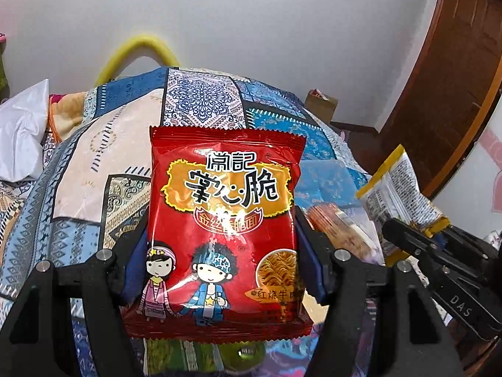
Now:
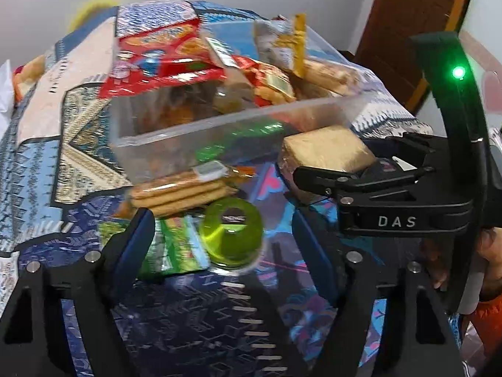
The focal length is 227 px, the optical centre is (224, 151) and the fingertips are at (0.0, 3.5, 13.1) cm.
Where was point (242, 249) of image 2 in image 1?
[247, 364]
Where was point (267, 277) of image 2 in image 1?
out of view
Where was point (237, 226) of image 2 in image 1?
[248, 355]
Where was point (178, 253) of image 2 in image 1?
[204, 362]
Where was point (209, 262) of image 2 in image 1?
[222, 368]
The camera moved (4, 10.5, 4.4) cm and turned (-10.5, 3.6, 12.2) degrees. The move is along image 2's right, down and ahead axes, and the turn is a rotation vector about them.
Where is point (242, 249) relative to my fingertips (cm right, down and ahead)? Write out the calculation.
Same point in image 1: (247, 364)
Lens distortion: too large to triangulate
Estimated depth: about 13.3 cm
Right of the camera: about 1.1 cm
Down from the camera: about 6.1 cm
From the fingertips = (right, down, depth) - fingertips = (1.1, 6.1, 13.3) - (0.0, 3.5, 13.1) = (1.1, 2.6, 0.2) cm
Is that point where the fingertips would close? no
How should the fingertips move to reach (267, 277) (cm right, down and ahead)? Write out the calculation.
Same point in image 1: out of view, so can't triangulate
Estimated depth: about 14.0 cm
Right of the camera: about 3.0 cm
Down from the camera: about 8.8 cm
From the fingertips = (right, down, depth) - fingertips = (3.0, 8.8, 14.0) - (0.0, 3.5, 13.1) = (3.0, 5.3, 0.9) cm
Is that point where the fingertips would close? no
